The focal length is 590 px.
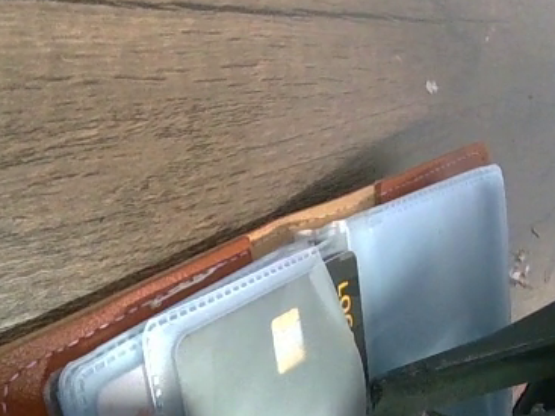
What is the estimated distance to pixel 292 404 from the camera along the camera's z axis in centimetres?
11.3

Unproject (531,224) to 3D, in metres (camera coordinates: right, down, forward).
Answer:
(0.126, 0.009, 0.308)

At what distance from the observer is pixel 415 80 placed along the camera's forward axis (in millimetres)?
185

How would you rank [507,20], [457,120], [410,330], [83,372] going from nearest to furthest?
1. [83,372]
2. [410,330]
3. [457,120]
4. [507,20]

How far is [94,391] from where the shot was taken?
0.261ft

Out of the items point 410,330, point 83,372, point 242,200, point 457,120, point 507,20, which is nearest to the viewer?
point 83,372

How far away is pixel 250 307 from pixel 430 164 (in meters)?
0.079

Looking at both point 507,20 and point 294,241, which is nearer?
point 294,241

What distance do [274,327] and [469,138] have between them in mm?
145

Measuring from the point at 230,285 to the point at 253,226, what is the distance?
0.020 metres

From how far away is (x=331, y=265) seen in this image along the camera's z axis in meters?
0.126

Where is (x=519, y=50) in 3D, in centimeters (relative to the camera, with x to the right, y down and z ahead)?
(10.6, -6.9, 27.9)

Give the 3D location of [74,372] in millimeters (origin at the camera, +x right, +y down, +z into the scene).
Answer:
(-28, 23, 78)

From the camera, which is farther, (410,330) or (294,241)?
(410,330)

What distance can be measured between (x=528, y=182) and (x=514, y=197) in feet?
0.081

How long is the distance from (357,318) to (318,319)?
17mm

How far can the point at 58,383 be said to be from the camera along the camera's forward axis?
76mm

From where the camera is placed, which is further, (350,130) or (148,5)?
(350,130)

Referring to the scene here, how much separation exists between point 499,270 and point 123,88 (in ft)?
0.418

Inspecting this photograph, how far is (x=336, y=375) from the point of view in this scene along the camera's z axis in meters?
0.124

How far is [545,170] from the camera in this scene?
0.328m

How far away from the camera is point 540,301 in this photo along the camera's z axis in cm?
32.9

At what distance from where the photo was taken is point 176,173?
4.00 inches
